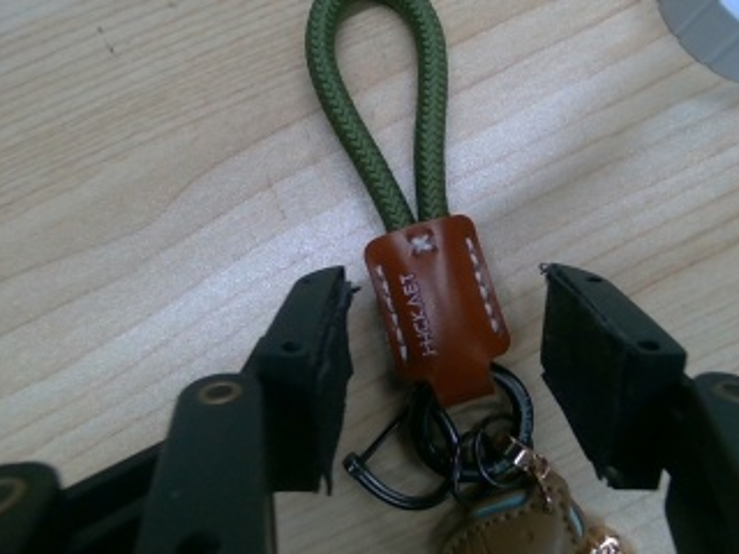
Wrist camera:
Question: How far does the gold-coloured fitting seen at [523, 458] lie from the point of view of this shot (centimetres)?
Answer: 10.9

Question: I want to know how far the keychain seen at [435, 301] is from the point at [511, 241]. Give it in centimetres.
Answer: 2.8

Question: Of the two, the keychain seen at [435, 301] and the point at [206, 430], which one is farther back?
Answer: keychain seen at [435, 301]

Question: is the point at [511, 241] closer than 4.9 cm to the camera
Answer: no

